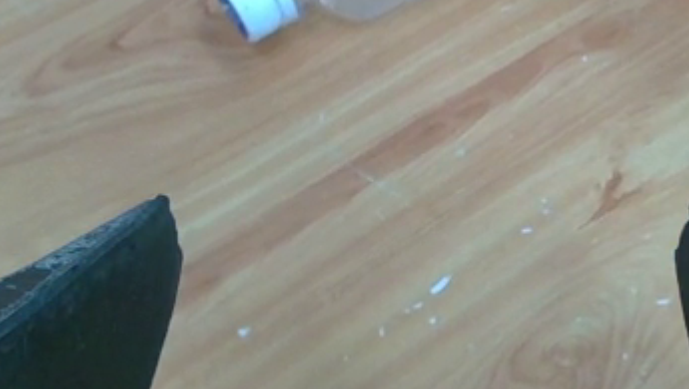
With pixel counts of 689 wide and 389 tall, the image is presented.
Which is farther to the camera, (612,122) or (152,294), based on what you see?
(612,122)

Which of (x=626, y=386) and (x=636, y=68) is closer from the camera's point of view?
(x=626, y=386)

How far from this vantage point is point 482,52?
0.352 metres

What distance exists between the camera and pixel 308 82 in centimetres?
35.1

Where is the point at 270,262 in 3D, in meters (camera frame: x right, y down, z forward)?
(-0.026, 0.024, 0.318)

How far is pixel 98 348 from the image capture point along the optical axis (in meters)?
0.120

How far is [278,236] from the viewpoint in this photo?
0.323m

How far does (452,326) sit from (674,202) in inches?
3.82

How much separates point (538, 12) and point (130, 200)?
182 millimetres

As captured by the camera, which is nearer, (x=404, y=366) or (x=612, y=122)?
(x=404, y=366)

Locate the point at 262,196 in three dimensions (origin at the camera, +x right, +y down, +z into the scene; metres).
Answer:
(-0.030, 0.000, 0.331)

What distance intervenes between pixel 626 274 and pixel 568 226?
0.027 m

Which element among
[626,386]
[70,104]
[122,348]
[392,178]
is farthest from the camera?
[70,104]

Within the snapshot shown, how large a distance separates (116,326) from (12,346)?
30 millimetres

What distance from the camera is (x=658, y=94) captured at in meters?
0.336

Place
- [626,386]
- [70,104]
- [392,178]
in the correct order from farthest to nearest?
[70,104] > [392,178] > [626,386]

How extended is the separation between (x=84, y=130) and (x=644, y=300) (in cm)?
22.2

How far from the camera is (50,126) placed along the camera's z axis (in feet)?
1.152

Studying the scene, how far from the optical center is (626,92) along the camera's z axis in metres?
0.338

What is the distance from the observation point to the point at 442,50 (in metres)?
0.353

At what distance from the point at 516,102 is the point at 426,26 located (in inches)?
2.05

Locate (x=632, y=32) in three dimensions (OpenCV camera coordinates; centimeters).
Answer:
(12.2, -6.8, 35.0)

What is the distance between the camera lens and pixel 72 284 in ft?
0.367
